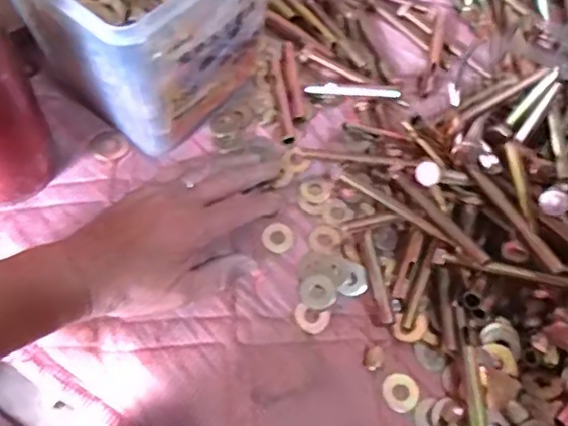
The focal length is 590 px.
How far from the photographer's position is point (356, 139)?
47.2 cm

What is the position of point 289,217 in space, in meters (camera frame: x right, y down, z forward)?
(0.004, 0.002, 0.445)

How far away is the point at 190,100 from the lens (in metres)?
0.433

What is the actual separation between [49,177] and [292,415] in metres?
0.252

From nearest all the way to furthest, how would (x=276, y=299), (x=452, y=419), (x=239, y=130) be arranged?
(x=452, y=419) → (x=276, y=299) → (x=239, y=130)

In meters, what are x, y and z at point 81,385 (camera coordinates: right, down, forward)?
(-0.148, 0.125, 0.432)

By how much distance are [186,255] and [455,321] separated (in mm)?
187

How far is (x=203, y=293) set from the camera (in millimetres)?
407

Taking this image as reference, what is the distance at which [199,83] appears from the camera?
1.394ft

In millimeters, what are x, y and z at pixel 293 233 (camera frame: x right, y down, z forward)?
(7, 14, 441)

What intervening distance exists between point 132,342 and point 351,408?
152mm

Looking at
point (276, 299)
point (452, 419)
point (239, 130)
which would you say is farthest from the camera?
point (239, 130)

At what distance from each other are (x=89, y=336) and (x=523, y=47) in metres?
0.428

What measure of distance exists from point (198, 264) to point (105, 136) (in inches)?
5.49

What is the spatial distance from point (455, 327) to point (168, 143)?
25.2 cm

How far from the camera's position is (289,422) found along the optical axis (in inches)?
15.16

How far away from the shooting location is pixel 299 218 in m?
0.447

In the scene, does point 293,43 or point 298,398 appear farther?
point 293,43

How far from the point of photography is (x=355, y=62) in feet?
1.617

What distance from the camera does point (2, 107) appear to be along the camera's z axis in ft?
1.170

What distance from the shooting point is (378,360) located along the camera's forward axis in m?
0.402

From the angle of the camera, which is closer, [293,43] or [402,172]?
[402,172]
